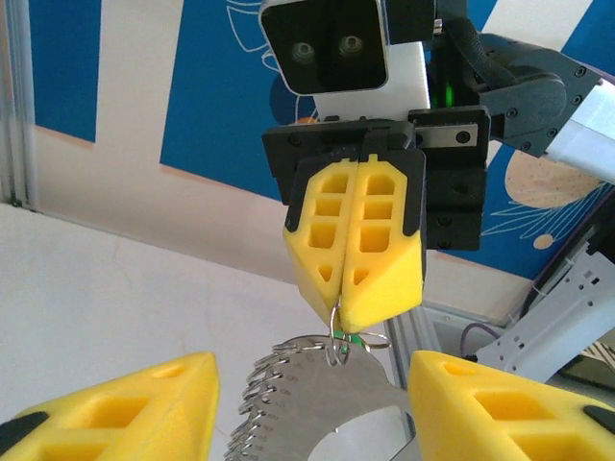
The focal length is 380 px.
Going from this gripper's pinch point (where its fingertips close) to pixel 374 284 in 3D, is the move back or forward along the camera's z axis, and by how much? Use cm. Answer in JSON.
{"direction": "forward", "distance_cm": 2.9}

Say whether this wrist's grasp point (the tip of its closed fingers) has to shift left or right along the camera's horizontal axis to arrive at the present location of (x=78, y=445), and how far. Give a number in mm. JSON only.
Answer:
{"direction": "left", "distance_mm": 38}

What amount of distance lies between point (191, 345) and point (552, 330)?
1.496 ft

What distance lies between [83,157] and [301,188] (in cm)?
65.2

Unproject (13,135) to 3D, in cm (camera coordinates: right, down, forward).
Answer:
(-48.6, -15.5, 61.7)

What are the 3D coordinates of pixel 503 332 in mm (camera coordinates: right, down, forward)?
(415, 219, 798)

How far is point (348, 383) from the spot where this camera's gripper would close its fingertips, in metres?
0.051

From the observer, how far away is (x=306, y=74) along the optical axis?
0.149 m

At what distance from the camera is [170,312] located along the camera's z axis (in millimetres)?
568

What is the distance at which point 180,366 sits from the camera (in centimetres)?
8.3

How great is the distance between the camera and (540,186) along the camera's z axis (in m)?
0.666

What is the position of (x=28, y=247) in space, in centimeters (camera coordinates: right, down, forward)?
(-43.3, 2.7, 57.9)

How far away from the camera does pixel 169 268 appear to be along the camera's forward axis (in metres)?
0.642

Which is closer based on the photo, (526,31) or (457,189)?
(457,189)

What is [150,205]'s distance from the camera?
706 mm

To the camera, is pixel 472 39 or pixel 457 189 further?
pixel 472 39

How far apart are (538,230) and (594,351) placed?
353 millimetres

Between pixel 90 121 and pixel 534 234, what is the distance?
826mm

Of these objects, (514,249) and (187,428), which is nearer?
(187,428)

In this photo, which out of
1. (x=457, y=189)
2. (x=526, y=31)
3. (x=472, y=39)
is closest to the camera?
(x=457, y=189)

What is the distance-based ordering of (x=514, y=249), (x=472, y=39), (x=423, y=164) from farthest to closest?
(x=514, y=249)
(x=472, y=39)
(x=423, y=164)

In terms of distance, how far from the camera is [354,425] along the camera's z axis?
0.514 m

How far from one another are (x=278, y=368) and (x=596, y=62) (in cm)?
67.8

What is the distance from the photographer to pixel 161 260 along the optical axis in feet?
2.140

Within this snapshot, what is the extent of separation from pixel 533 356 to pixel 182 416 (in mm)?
475

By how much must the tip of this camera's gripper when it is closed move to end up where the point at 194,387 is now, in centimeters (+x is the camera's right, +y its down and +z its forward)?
(-2.5, -0.2, -1.6)

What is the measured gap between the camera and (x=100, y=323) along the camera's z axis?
0.515m
